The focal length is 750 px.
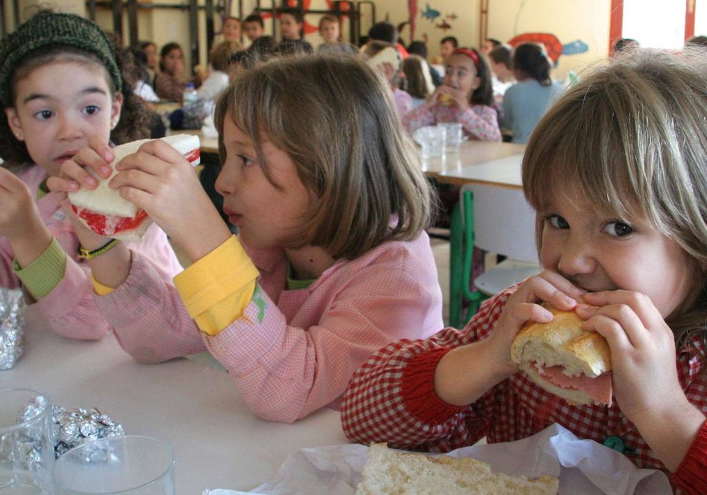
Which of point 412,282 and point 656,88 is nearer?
point 656,88

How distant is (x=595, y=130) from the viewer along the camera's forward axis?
1.01 m

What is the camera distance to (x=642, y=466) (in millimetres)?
1062

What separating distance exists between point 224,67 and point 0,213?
450 cm

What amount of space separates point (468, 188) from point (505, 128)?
2979 millimetres

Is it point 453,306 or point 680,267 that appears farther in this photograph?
point 453,306

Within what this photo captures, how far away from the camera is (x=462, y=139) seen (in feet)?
16.0

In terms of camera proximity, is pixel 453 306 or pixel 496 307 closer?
pixel 496 307

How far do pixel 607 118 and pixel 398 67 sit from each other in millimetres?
5590

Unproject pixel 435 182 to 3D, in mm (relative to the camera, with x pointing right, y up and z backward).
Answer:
(396, 315, -3641)

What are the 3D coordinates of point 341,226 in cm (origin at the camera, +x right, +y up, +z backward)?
(-2, 4, -145)

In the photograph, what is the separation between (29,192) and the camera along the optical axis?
1535mm

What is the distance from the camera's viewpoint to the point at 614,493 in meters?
0.91

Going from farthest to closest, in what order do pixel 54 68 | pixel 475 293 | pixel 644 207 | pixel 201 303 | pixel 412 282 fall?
pixel 475 293
pixel 54 68
pixel 412 282
pixel 201 303
pixel 644 207

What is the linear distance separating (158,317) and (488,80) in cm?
448

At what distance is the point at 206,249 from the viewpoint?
3.75 feet

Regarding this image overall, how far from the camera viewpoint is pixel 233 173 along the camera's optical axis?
55.7 inches

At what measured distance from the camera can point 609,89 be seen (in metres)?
1.03

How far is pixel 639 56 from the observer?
111 cm

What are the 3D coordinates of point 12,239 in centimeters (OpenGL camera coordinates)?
(-68, 2, -151)

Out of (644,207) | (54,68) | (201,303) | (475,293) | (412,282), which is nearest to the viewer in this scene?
(644,207)

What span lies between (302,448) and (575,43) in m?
9.91

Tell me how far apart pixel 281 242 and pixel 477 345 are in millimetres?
547
